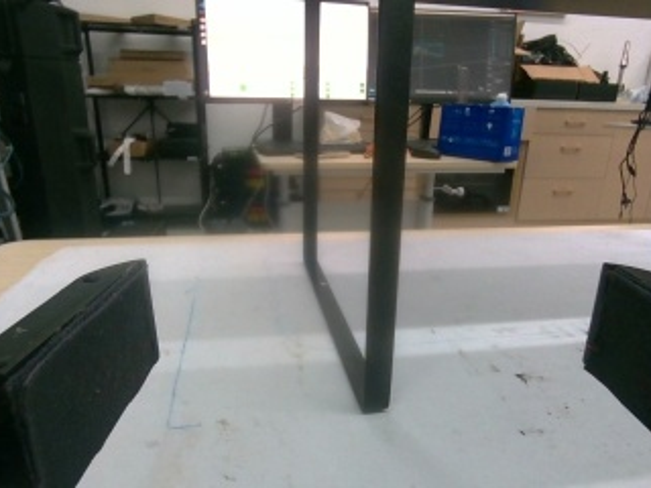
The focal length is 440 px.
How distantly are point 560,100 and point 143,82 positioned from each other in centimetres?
248.4

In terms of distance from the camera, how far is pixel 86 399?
0.208 feet

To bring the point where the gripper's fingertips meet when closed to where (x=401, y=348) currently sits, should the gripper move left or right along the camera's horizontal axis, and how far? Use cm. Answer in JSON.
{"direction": "right", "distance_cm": 3.4}

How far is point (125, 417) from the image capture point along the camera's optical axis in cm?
18.9

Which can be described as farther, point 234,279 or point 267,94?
point 267,94

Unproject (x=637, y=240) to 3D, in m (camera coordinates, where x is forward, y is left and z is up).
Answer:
(0.460, -0.327, 0.003)

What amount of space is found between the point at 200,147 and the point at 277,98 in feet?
4.402

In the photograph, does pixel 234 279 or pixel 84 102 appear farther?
pixel 84 102

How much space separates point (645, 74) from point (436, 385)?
3760 mm

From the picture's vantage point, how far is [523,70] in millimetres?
2675

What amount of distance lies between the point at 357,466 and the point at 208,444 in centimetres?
6.0

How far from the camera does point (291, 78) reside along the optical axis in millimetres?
1558

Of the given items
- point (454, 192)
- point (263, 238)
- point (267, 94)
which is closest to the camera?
point (263, 238)

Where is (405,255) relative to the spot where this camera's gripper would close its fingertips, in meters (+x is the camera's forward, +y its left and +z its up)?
(0.289, -0.064, -0.002)

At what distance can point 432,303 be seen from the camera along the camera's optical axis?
306 mm

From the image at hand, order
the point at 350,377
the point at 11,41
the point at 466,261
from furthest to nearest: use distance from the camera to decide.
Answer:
the point at 11,41, the point at 466,261, the point at 350,377

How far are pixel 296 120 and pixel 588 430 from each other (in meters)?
1.649

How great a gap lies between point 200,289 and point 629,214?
3344mm

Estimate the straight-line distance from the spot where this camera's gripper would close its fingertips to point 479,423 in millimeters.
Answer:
119

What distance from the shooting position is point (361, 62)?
1.588 meters

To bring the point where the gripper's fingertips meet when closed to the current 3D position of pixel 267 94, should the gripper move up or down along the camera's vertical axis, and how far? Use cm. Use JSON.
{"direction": "up", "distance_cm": 53.5}

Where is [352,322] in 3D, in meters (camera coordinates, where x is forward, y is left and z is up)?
(0.278, -0.017, -0.049)

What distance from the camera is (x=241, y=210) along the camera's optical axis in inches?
106.05

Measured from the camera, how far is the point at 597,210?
2.859 meters

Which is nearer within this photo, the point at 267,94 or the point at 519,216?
the point at 267,94

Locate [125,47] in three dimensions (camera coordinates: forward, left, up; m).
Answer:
(2.734, 1.247, 1.223)

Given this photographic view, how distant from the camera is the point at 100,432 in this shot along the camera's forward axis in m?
0.068
